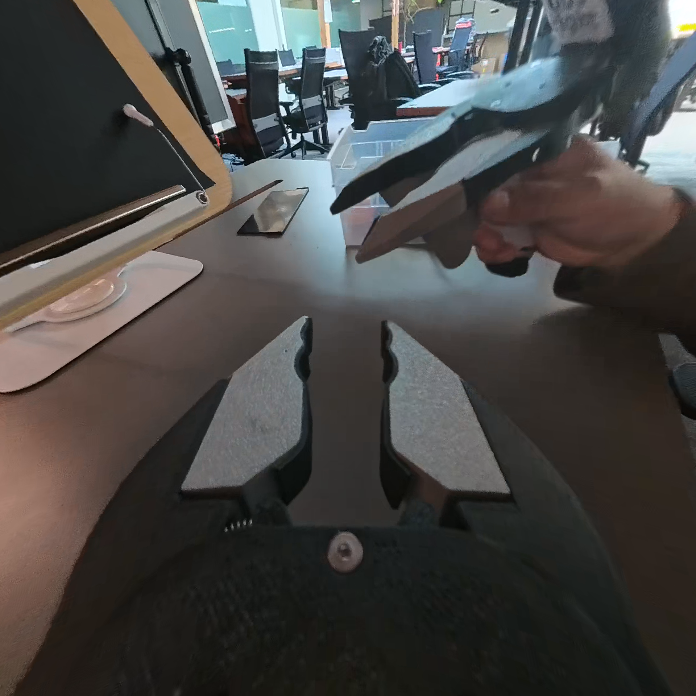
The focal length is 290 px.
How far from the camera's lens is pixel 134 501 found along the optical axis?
6.1 cm

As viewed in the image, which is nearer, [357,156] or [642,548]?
[642,548]

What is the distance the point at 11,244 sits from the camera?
19.7cm

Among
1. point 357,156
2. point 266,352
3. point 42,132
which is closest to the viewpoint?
point 266,352

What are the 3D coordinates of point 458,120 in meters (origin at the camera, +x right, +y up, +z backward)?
(0.073, 0.150, -0.193)

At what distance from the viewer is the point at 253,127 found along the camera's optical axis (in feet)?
7.351

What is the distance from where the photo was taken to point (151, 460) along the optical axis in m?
0.069

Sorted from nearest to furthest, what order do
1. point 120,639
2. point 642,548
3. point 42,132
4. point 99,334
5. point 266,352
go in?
point 120,639 → point 266,352 → point 642,548 → point 42,132 → point 99,334

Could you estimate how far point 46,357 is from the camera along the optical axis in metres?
0.271

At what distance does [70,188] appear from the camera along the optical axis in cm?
22.5

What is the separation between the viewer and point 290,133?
3.655 metres

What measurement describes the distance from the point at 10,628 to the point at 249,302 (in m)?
0.259

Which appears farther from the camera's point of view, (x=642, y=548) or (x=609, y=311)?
(x=609, y=311)

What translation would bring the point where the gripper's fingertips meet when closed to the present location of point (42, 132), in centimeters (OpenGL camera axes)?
(-22.9, 14.8, -6.7)

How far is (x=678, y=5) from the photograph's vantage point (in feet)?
11.440

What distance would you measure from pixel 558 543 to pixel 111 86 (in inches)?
16.52

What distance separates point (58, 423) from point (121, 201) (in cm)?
18.7

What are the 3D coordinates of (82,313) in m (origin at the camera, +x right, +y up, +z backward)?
(-0.279, 0.036, -0.306)

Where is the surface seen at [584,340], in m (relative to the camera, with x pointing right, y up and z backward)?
(0.194, 0.006, -0.240)

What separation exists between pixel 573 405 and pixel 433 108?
5.354 ft

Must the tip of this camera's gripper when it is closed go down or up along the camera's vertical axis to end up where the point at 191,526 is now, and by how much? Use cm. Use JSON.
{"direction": "down", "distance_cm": 4.9}

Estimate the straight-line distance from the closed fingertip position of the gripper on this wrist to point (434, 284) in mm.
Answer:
193

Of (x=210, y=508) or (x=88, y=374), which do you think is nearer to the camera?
(x=210, y=508)

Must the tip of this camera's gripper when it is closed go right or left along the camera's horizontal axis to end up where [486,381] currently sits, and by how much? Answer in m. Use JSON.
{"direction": "right", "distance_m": 0.104}

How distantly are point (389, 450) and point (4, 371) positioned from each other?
369 millimetres

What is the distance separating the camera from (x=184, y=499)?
0.062 m

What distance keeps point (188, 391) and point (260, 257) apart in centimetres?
21.6
